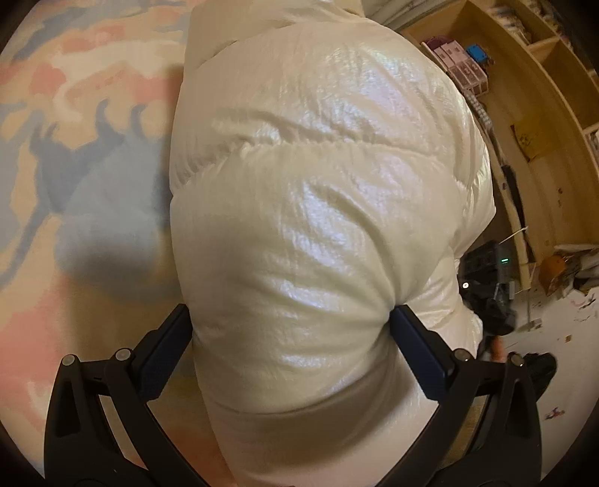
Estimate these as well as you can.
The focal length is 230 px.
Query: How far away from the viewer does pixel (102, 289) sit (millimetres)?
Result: 102mm
